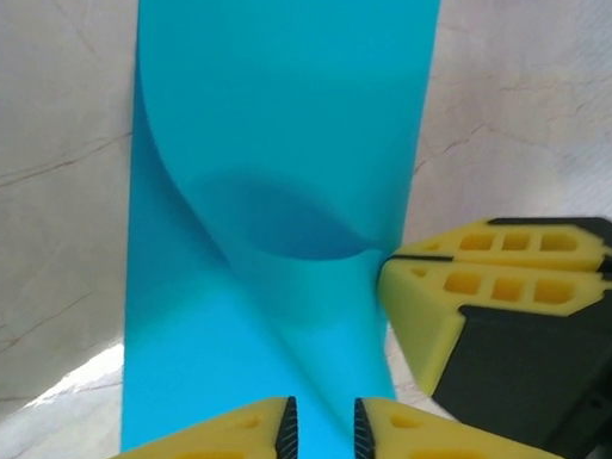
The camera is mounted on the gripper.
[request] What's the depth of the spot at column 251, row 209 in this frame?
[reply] 0.122 m.
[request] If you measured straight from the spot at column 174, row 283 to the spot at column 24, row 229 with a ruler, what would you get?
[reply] 0.034 m.
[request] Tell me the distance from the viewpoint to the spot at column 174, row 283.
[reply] 0.113 m.
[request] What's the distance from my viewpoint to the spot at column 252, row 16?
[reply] 0.112 m.
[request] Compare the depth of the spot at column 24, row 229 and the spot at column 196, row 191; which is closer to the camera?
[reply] The spot at column 24, row 229.
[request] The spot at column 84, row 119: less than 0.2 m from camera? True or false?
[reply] True.
